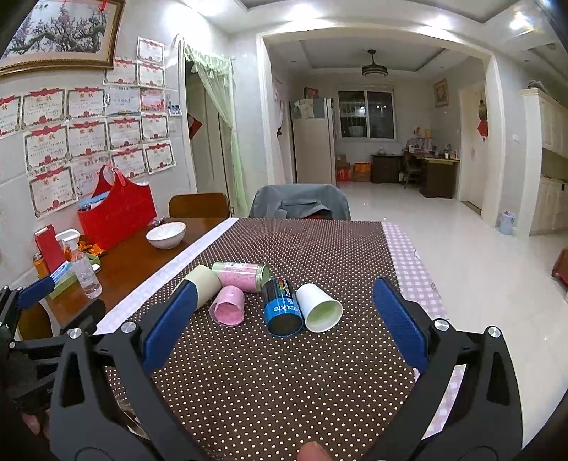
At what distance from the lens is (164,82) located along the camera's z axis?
3.959ft

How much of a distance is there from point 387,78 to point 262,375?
5483 mm

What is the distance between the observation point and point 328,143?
3677mm

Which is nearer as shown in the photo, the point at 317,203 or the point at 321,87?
the point at 317,203

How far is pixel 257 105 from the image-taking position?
227.9 cm

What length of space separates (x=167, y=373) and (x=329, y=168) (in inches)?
153.59

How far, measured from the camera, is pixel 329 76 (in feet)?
13.634

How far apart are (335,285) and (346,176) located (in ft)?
14.684

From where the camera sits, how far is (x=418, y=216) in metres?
2.574

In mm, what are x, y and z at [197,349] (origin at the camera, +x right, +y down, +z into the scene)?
(-161, 240, 330)

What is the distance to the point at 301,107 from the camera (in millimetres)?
3559

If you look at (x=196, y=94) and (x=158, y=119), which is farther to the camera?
(x=196, y=94)

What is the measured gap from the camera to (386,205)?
3.092 meters

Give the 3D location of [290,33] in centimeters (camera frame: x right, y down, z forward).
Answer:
(6.4, -221.6, 190.9)

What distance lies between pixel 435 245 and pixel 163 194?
2.497 metres

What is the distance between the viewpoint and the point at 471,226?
83.35 inches

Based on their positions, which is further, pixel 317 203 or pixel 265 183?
pixel 265 183

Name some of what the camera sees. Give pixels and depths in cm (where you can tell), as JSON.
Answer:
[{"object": "pink-labelled cup", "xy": [241, 271], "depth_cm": 46.9}, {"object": "pink cup", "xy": [229, 306], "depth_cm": 40.0}, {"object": "white cup", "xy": [320, 307]}, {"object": "blue cup", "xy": [282, 307], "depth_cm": 35.4}, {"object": "bench", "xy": [284, 372], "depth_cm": 28.8}]
